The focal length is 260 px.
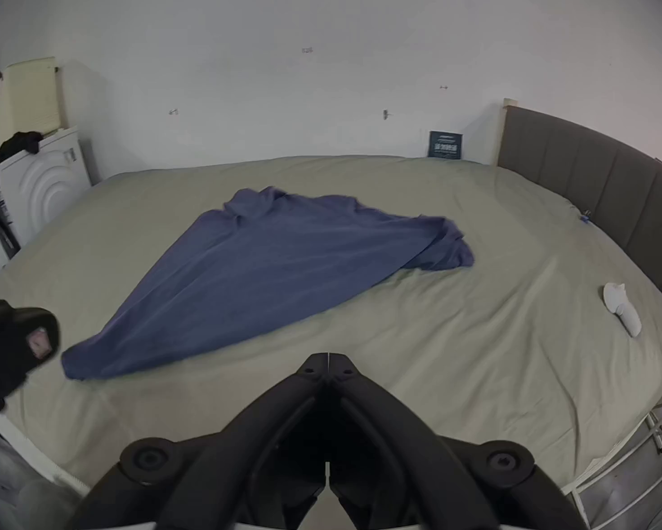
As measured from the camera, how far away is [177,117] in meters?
0.910

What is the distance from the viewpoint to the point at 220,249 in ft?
1.500

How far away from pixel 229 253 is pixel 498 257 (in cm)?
51.5

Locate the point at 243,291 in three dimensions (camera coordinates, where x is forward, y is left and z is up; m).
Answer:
(0.374, 0.134, -0.042)

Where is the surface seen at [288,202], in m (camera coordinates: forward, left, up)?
(0.579, 0.099, 0.146)

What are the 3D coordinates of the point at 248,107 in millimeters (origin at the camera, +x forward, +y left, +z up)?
(920, 360, 668)

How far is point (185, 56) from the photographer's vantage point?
0.740 metres

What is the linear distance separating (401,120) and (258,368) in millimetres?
1108

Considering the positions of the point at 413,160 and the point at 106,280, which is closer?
the point at 106,280

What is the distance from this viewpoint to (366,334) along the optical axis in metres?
0.320

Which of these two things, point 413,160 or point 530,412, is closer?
point 530,412

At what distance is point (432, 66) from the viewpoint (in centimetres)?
82.3

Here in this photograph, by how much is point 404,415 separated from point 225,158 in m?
1.234

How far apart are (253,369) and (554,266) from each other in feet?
1.904

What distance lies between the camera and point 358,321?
13.30 inches

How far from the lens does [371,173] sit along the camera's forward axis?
803 mm

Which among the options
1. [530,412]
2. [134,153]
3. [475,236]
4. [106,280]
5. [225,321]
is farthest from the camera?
[134,153]

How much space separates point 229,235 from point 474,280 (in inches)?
18.51

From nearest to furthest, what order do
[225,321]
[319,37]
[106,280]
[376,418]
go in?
[376,418] → [225,321] → [106,280] → [319,37]

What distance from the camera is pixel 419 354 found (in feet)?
0.960

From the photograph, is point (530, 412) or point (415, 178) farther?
point (415, 178)

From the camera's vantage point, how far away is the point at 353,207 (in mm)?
563

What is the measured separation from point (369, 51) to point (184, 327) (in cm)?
113.2
